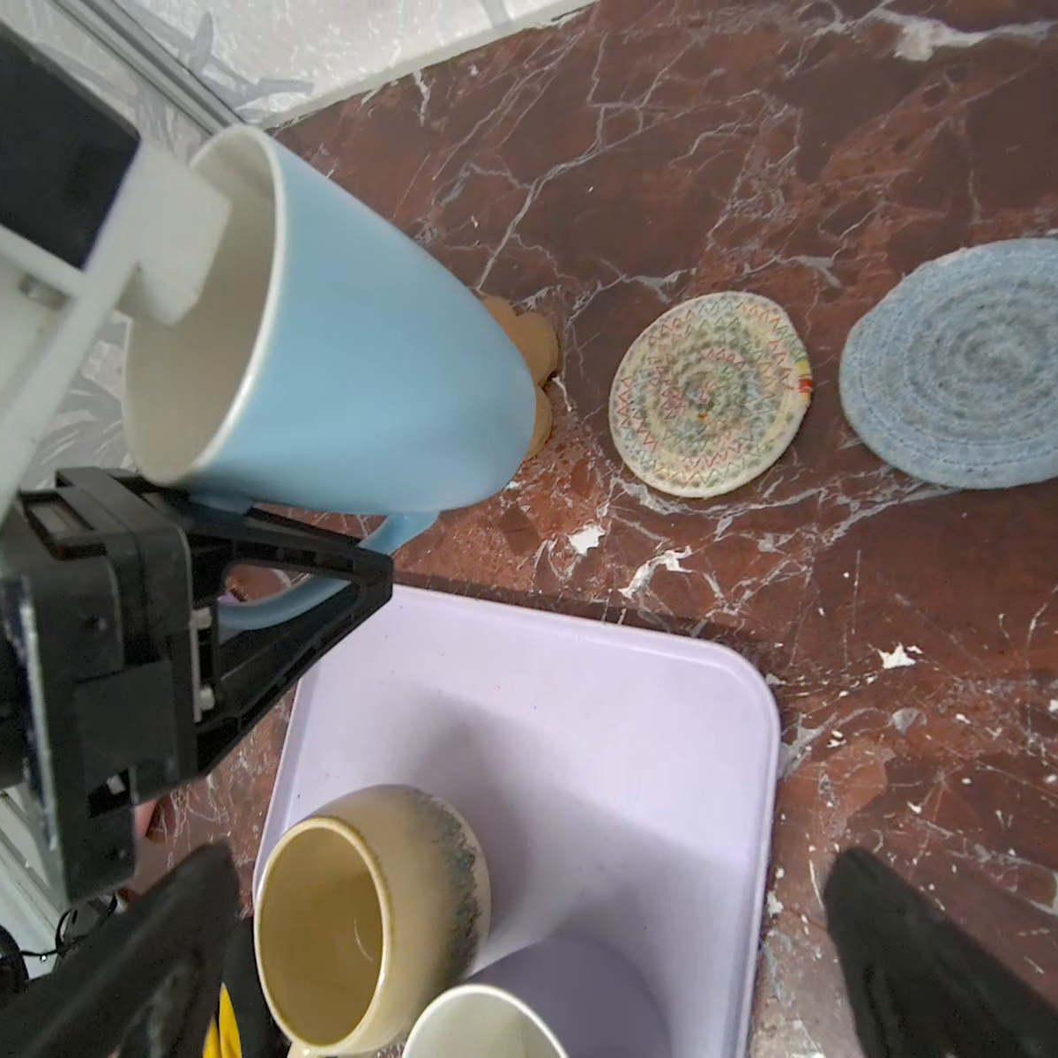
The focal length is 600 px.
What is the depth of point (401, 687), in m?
0.384
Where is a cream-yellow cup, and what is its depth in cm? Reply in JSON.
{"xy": [394, 938], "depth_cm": 24.4}
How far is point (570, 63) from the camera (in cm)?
43.6
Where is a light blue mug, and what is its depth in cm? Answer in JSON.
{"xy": [335, 387], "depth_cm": 13.9}
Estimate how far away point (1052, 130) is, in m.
0.266
